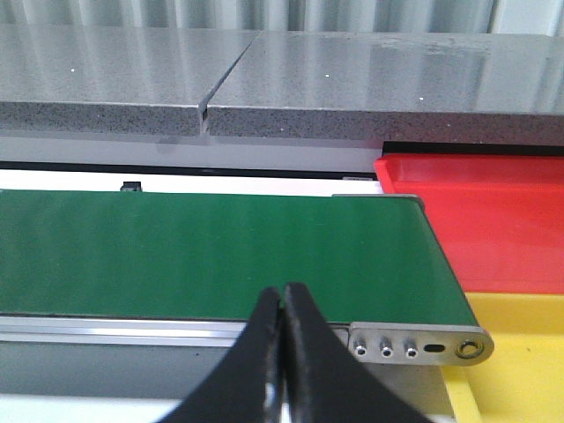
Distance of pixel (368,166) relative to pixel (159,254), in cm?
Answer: About 33.1cm.
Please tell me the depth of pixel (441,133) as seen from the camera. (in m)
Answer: About 0.512m.
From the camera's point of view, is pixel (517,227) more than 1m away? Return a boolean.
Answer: False
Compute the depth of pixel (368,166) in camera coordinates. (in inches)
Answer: About 22.0in.
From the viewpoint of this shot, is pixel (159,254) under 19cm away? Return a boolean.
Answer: False
